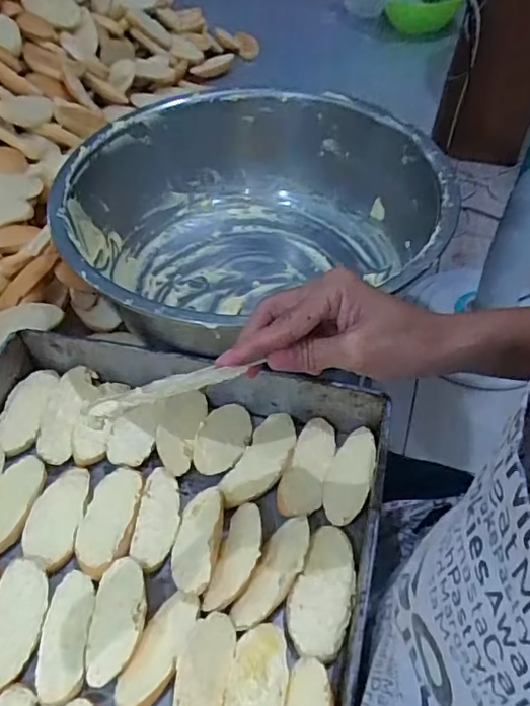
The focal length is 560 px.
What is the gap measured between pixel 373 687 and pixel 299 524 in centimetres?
14.4

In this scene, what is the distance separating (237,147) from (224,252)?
138 mm

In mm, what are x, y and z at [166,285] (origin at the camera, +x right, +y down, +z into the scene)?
(-117, -81, 672)

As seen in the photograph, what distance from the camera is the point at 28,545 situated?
17.36 inches

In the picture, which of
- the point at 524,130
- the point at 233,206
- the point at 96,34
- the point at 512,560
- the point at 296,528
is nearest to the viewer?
the point at 512,560

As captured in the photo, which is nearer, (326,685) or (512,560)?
(512,560)

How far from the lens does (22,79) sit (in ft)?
2.529

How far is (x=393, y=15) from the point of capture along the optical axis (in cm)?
116.4

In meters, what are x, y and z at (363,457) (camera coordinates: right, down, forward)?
(0.085, 0.091, 0.492)

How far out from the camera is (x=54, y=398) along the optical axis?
53.1 cm

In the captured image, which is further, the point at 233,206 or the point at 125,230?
the point at 233,206

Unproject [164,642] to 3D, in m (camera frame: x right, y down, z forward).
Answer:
(-0.071, 0.206, 0.392)

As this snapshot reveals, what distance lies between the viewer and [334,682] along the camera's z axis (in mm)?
389

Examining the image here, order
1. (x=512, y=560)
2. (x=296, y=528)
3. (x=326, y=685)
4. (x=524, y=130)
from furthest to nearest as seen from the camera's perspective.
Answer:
(x=524, y=130), (x=296, y=528), (x=326, y=685), (x=512, y=560)

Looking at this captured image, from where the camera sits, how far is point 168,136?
694mm

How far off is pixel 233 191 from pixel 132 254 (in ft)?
0.552

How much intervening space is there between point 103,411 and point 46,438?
10.44 inches

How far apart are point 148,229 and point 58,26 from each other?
0.394 meters

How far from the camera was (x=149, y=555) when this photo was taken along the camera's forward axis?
0.437 m

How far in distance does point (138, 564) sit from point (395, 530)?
21.6 centimetres

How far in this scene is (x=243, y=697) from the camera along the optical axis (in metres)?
0.370

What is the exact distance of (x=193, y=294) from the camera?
0.660m
